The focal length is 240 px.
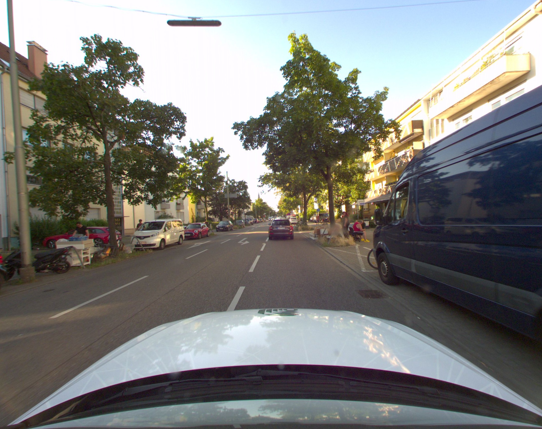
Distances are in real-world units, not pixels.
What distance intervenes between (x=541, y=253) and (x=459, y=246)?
0.97m

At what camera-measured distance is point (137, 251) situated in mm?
12992

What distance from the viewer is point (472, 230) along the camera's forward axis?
2.74 meters

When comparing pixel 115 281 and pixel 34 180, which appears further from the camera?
pixel 34 180

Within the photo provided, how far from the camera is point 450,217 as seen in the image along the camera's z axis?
3089mm

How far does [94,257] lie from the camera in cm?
1037

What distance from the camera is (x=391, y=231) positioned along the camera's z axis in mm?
4760

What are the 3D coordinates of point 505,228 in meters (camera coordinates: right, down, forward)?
(2.24, 0.13, 2.30)

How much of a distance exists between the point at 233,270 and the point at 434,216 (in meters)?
5.36

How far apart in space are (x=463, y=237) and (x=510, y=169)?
0.93 m

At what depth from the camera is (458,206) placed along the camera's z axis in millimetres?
2940

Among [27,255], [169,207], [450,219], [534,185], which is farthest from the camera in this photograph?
[169,207]

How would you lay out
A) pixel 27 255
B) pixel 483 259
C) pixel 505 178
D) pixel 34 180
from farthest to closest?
pixel 34 180, pixel 27 255, pixel 483 259, pixel 505 178

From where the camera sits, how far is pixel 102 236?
17.3m

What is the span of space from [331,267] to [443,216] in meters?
4.32

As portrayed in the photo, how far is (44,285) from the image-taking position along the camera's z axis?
23.2ft

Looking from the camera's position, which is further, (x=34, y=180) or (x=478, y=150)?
(x=34, y=180)

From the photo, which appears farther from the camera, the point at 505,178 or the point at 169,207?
the point at 169,207

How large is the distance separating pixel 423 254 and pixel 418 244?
20cm

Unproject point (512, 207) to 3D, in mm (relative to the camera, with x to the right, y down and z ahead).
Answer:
(2266, -63, 2260)

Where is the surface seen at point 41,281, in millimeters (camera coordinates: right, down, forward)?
(-6912, 2000, 7442)

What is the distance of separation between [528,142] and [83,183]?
52.0ft

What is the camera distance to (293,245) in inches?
516
